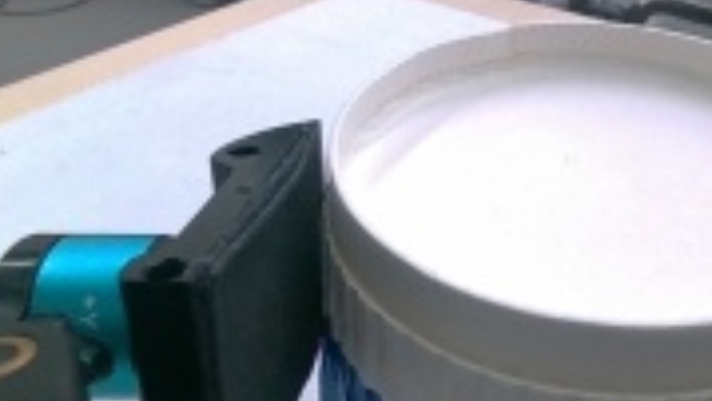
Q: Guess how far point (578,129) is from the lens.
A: Approx. 0.100 m.
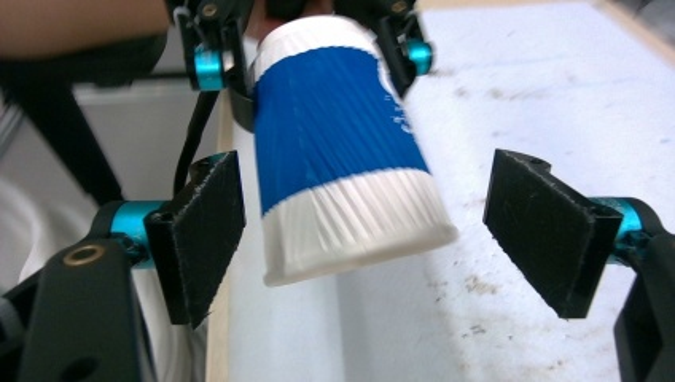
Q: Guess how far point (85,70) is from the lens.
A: Approx. 0.345 m.
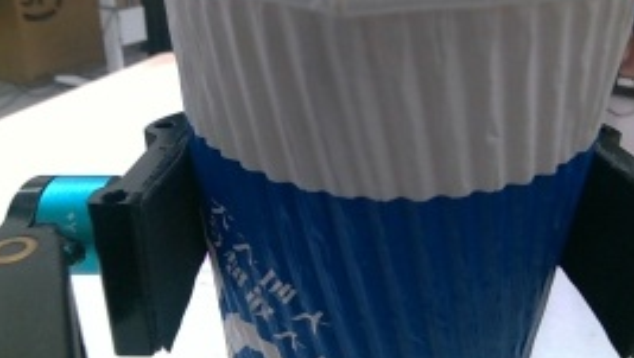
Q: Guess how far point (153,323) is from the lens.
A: Approx. 0.079 m.
